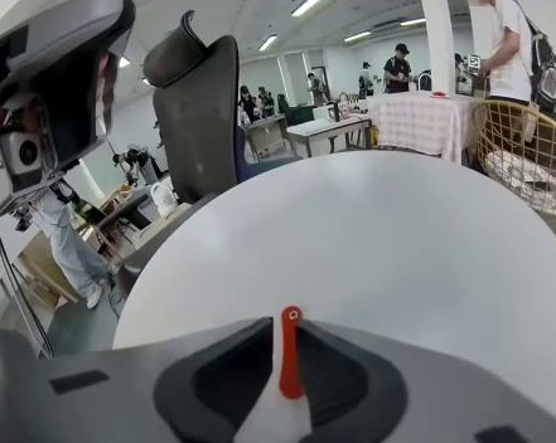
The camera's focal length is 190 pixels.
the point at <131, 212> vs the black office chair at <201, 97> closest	the black office chair at <201, 97>
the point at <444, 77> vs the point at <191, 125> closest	the point at <191, 125>
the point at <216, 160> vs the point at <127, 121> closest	the point at <216, 160>
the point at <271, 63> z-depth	398.3 centimeters
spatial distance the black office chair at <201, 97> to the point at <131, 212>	53.7 centimeters
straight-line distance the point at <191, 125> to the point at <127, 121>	514.2 centimeters
